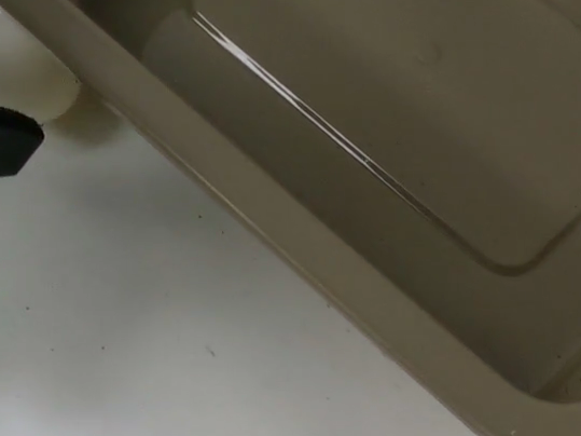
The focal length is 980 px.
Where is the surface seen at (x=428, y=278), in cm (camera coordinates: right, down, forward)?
(4.8, 2.1, 34.0)

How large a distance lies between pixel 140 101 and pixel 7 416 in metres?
0.13

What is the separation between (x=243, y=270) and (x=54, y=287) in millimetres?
66

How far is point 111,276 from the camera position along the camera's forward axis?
356 millimetres

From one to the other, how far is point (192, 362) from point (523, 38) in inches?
6.91

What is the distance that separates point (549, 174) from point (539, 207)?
0.55 inches

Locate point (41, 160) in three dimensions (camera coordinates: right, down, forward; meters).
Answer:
(-0.090, -0.020, 0.379)

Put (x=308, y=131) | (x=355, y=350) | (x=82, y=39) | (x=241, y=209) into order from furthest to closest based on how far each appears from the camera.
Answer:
(x=308, y=131) > (x=355, y=350) > (x=82, y=39) > (x=241, y=209)

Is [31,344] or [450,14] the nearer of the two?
[31,344]

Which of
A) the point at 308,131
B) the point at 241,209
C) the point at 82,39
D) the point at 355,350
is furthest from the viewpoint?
the point at 308,131

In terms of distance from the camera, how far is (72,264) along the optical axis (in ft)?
1.18

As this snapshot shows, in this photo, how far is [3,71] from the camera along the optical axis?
359 mm

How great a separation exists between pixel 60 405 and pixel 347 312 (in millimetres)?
135

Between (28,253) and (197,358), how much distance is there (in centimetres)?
7.4

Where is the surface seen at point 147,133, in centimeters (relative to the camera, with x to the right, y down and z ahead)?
(-3.8, -2.2, 27.2)

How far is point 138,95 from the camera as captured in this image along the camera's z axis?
276mm

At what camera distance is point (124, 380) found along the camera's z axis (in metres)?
0.34

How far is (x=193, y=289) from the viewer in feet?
1.15

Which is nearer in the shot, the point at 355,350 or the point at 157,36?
the point at 355,350

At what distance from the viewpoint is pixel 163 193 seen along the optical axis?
0.37 m

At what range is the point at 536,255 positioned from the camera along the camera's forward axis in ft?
1.11

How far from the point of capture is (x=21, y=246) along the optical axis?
36.5 centimetres

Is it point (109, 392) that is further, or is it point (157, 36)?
point (157, 36)
